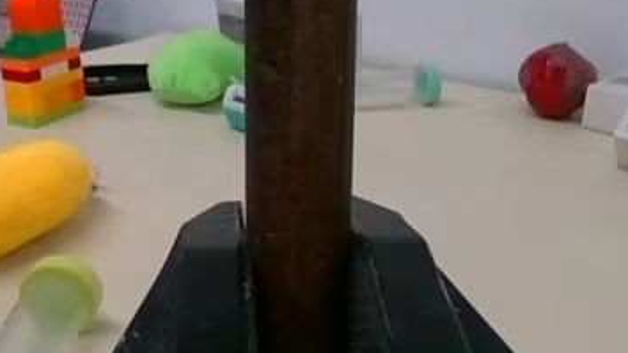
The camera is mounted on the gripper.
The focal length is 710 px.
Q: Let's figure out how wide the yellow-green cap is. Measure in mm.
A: 34mm
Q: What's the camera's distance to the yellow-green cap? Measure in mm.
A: 309mm
